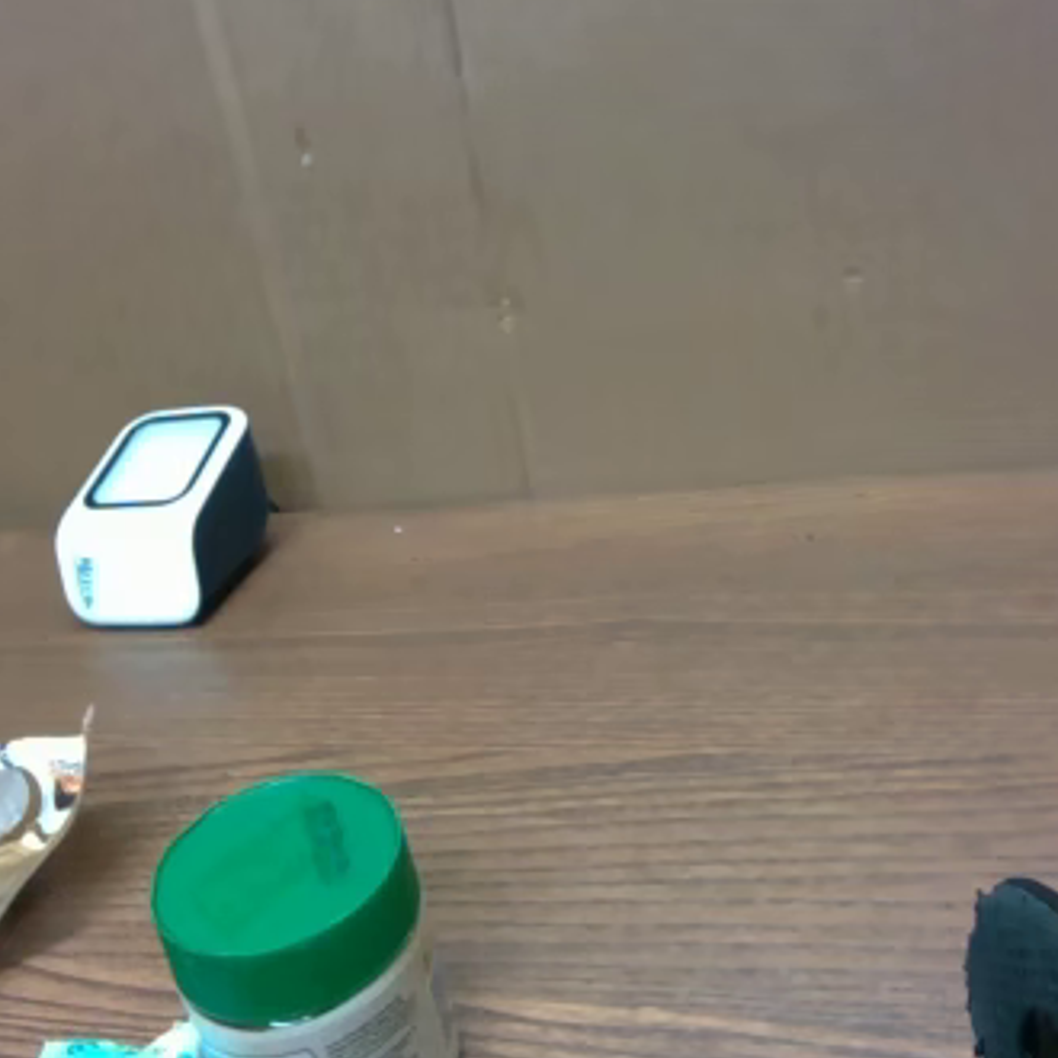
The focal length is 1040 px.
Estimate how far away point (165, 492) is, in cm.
58.1
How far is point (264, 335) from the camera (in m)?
0.656
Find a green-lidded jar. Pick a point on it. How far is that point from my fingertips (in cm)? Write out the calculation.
Where the fingertips would meet: pixel (473, 928), depth ≈ 9.5 cm
Green-lidded jar: pixel (286, 883), depth ≈ 25.6 cm
Forward = object depth − fingertip depth = 25.6 − 9.5 = 16.1 cm
Right of the fingertips ≈ -4.6 cm
Down from the fingertips ≈ 4.8 cm
Total distance = √(forward² + right² + down²) = √(16.1² + (-4.6)² + 4.8²) = 17.4 cm
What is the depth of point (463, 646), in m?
0.508
